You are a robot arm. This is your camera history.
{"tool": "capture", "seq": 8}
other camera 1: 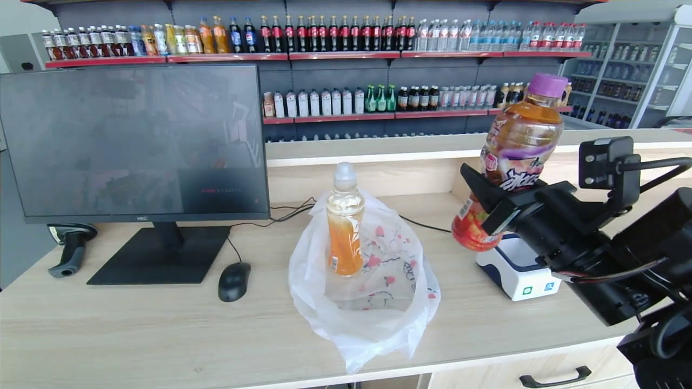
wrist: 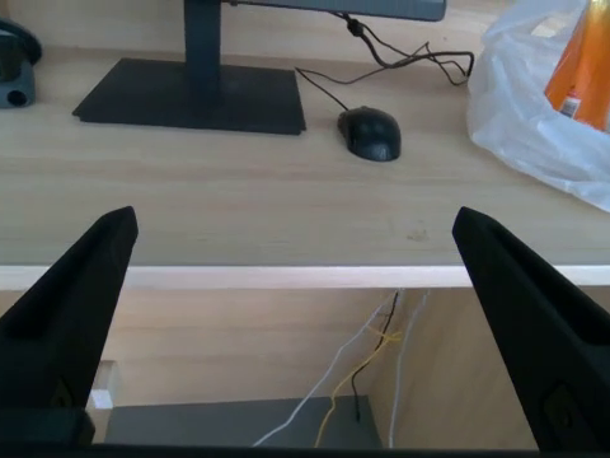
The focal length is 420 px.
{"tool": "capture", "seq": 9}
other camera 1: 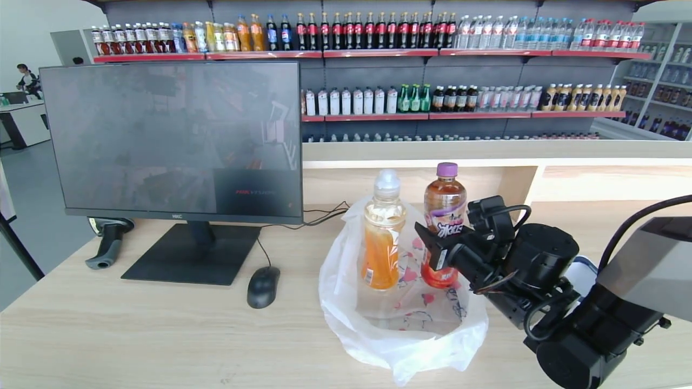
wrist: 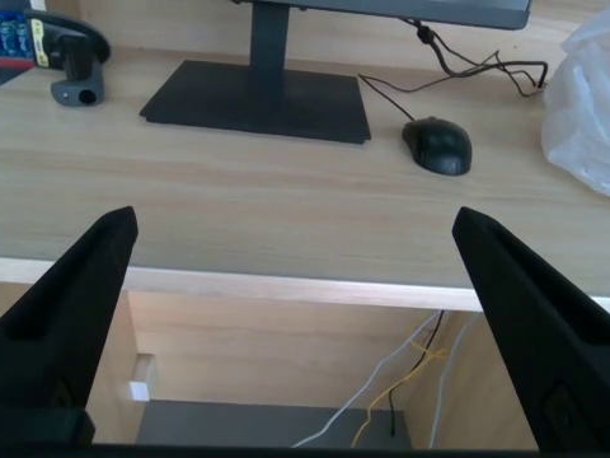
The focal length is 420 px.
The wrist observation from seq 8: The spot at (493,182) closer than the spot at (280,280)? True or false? false
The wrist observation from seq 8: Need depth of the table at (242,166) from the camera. Somewhere near 0.357m.
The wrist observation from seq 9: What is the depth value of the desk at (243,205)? Looks like 0.303m.
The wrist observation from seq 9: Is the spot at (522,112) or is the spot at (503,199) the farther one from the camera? The spot at (522,112) is the farther one.
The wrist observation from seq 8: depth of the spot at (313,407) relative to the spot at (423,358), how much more The spot at (313,407) is farther by 0.213m.
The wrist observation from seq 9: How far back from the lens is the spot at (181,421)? The depth is 1.052m.
